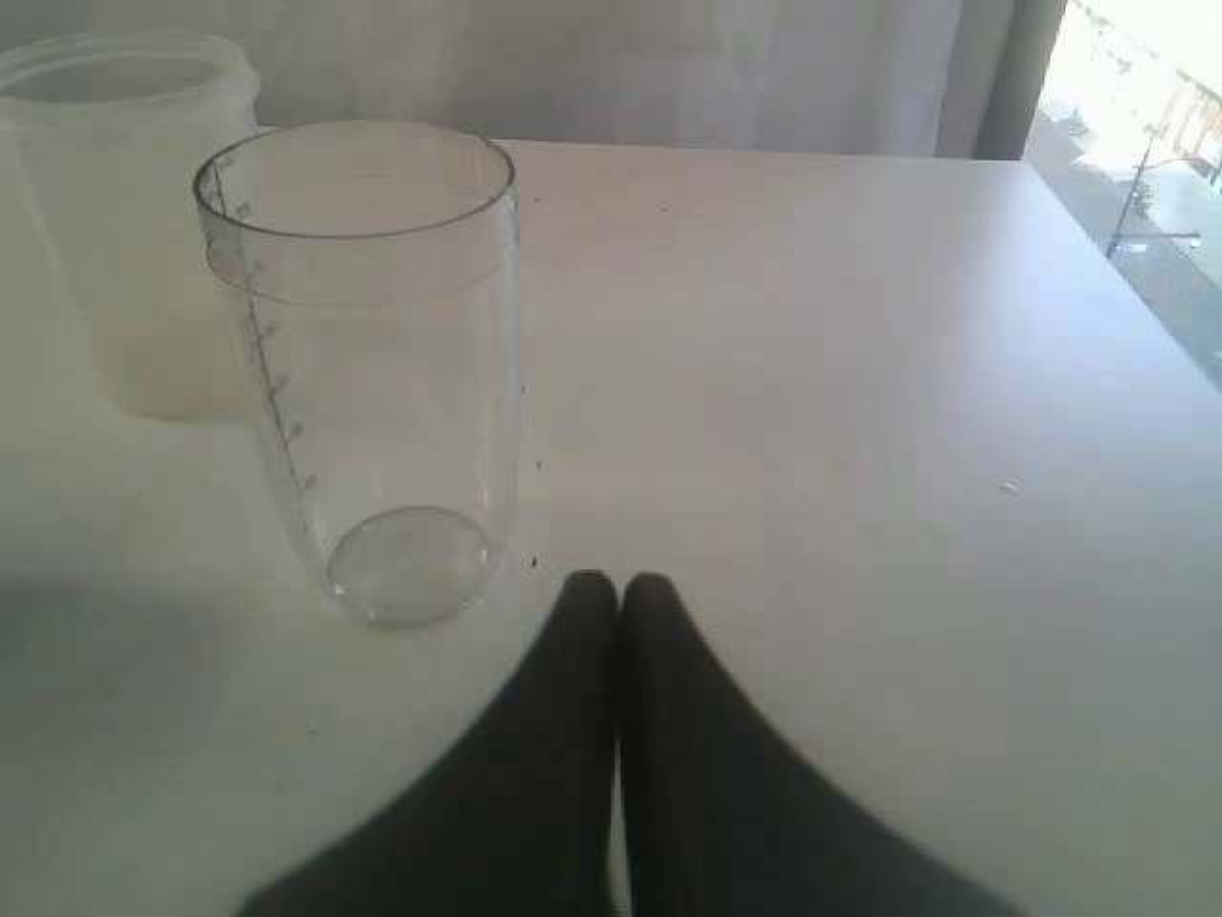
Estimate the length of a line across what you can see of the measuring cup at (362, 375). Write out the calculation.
True size ~ 16.6 cm
Edges: (352, 124), (373, 622)
Size in pixels = sqrt((373 - 352)**2 + (622 - 124)**2) = 498 px
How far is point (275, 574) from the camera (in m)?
0.355
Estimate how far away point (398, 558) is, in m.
0.308
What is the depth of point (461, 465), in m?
0.295
